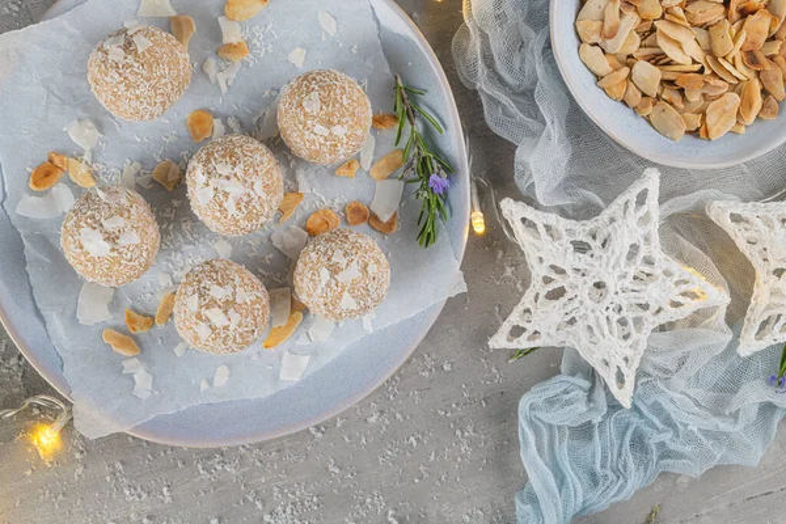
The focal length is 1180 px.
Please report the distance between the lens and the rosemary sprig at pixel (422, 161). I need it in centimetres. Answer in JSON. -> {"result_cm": 41.0}
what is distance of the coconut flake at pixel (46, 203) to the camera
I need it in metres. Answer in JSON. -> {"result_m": 0.406}
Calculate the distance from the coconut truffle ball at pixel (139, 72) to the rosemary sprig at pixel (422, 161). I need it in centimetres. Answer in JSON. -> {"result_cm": 10.0}
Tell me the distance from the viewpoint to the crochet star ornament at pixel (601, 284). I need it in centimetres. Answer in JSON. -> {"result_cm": 43.1}
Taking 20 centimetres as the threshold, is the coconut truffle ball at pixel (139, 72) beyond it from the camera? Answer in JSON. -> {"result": true}
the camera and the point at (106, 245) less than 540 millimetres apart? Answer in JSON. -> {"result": true}
